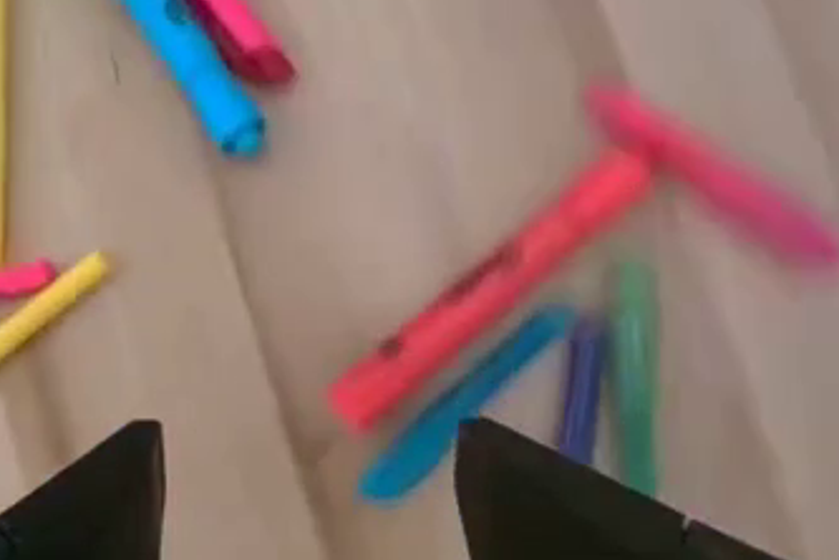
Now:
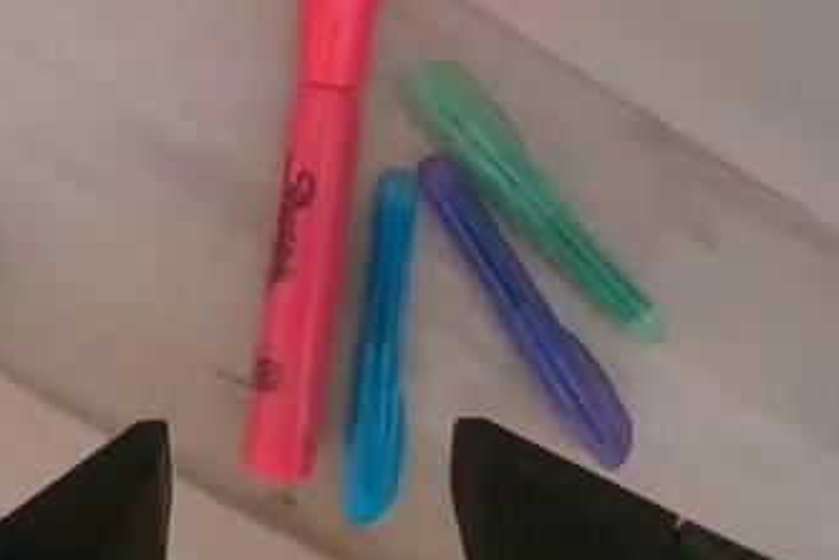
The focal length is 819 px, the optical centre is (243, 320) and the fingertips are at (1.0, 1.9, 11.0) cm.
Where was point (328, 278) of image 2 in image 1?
[478, 324]
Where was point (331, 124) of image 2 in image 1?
[555, 241]
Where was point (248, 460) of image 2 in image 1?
[331, 394]
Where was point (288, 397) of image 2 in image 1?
[394, 372]
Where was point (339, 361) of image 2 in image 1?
[436, 384]
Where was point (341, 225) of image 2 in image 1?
[511, 302]
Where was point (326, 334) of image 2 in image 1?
[448, 356]
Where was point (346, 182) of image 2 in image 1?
[535, 281]
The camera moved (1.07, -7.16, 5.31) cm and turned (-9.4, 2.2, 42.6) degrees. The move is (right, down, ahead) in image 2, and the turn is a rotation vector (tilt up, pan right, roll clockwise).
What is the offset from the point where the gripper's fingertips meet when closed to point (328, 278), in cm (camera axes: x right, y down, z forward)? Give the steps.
Same point in image 1: (478, 324)
Lens distortion: small
Corrected for the turn = (478, 324) rotated by (9.4, -2.2, -42.6) degrees = (345, 48)
Shift in y = 48 - 278 = -230 px
Pixels from centre = 48 - 320 = -272 px
Depth = (focal length × move down - pixels from centre × move ahead) / shift = (819 × (-7.16) - (-272) × 5.31) / (-230) = (-5864.04 - (-1444.32)) / (-230) = -4419.72 / (-230) = 19.2 cm
Right of the camera = (x - centre x) × depth / focal length = (328 - 243) × 19.2 / 819 = 2.0 cm
Down from the camera = (y - centre y) × depth / focal length = (278 - 320) × 19.2 / 819 = -1.0 cm
From the fingertips = (right, down, depth) - fingertips = (2.0, -1.0, 19.2) - (1.0, 1.9, 11.0) = (1.0, -2.9, 8.2) cm
If I closed now, would that point be between the fingertips? no
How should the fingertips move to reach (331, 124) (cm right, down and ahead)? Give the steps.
Same point in image 1: (555, 241)
Lens distortion: small
Corrected for the turn = (555, 241) rotated by (9.4, -2.2, -42.6) degrees = (348, -74)
Shift in y = -74 - 124 = -198 px
Pixels from centre = -74 - 320 = -394 px
Depth = (focal length × move down - pixels from centre × move ahead) / shift = (819 × (-7.16) - (-394) × 5.31) / (-198) = (-5864.04 - (-2092.14)) / (-198) = -3771.9 / (-198) = 19.1 cm
Right of the camera = (x - centre x) × depth / focal length = (331 - 243) × 19.1 / 819 = 2.1 cm
Down from the camera = (y - centre y) × depth / focal length = (124 - 320) × 19.1 / 819 = -4.6 cm
From the fingertips = (right, down, depth) - fingertips = (2.1, -4.6, 19.1) - (1.0, 1.9, 11.0) = (1.1, -6.5, 8.1) cm
If I closed now, would that point be between the fingertips? no
